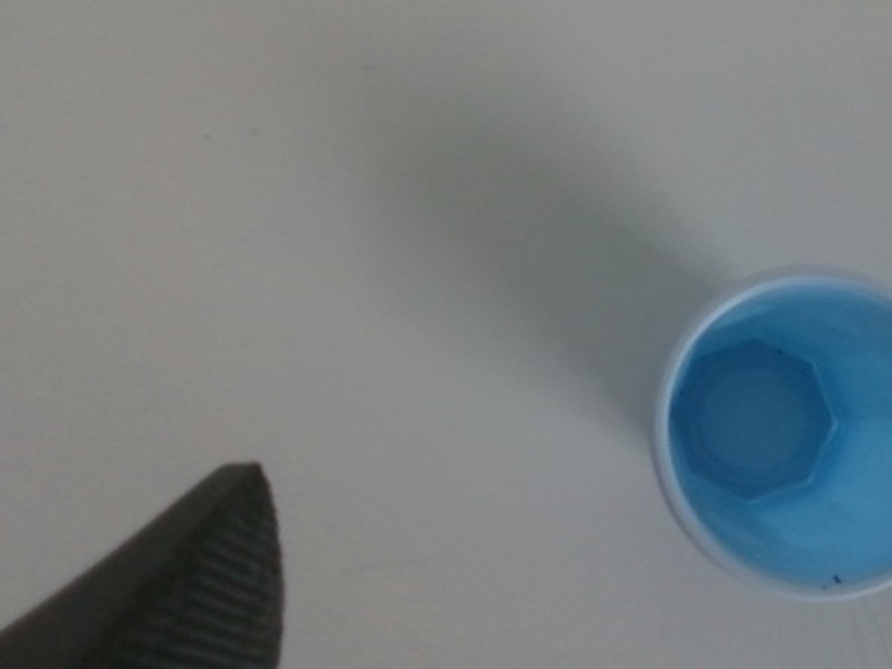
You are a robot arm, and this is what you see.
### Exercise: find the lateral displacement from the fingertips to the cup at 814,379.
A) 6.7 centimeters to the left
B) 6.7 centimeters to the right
B)

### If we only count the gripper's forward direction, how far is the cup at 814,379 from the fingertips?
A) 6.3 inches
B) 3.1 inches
A)

